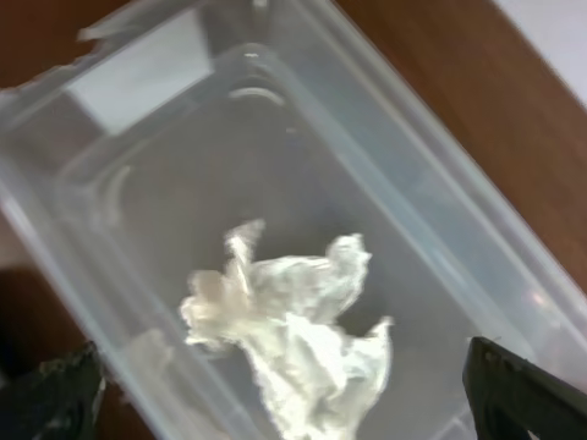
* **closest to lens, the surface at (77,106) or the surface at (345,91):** The surface at (77,106).
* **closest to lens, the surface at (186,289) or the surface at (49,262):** The surface at (49,262).
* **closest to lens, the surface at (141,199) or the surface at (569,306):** The surface at (569,306).
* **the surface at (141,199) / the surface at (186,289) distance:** 7.2 cm.
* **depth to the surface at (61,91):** 20.4 cm.
